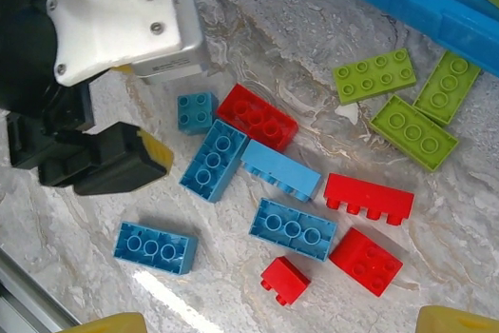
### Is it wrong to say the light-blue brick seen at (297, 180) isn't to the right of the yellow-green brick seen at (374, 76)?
no

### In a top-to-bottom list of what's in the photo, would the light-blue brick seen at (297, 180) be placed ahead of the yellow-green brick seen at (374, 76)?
no

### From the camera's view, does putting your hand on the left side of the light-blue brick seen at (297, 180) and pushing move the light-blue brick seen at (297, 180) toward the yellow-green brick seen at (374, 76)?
yes

